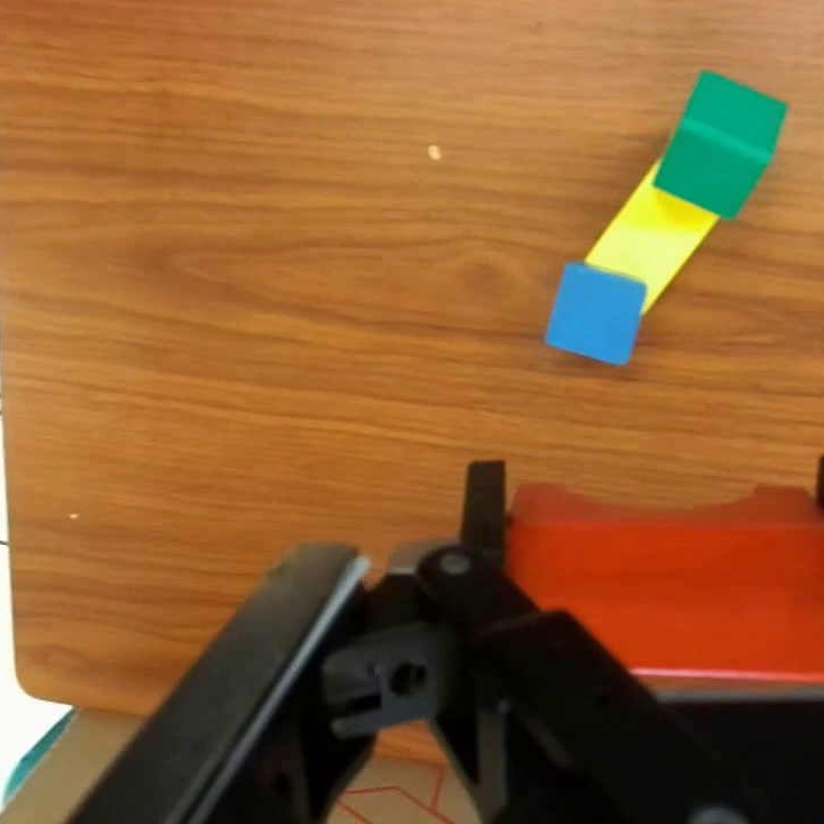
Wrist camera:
A puck slides from the orange block at (676, 596) horizontally toward the left border of the image. Will it go over the image's central vertical line?
Yes
If you slide a card upward over the picture from the bottom, which of the orange block at (676, 596) or the long yellow block at (649, 243) disappears later?
The long yellow block
With sorted(objs, key=lambda o: o.x), would the long yellow block at (649, 243) appear before or after a detection at the image's centre column?
After
If the long yellow block at (649, 243) and the orange block at (676, 596) swapped places, would the long yellow block at (649, 243) end up closer to the camera than it is now?
Yes
To get the orange block at (676, 596) out of the picture by the shortest sideways route, do I slide it right or left?
Right
If the camera's near clipping plane were pushed steadily outward, which of the orange block at (676, 596) or the long yellow block at (649, 243) would get clipped first?
The orange block
